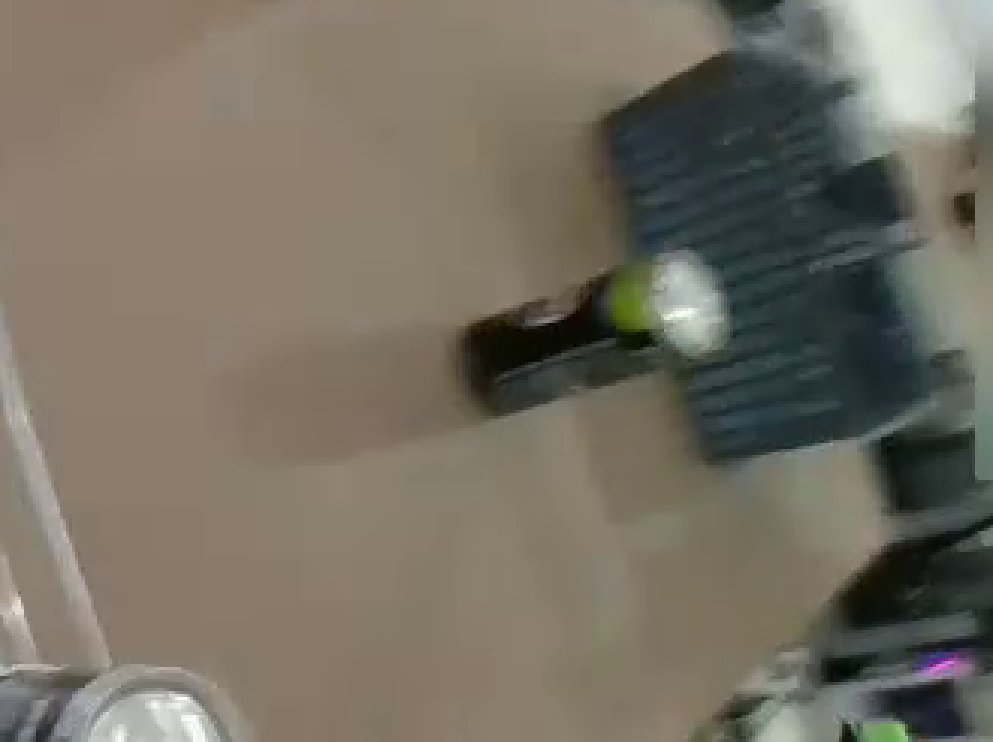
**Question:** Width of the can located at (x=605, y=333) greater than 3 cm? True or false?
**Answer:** True

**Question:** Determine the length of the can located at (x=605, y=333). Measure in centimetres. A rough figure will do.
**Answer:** 15 cm

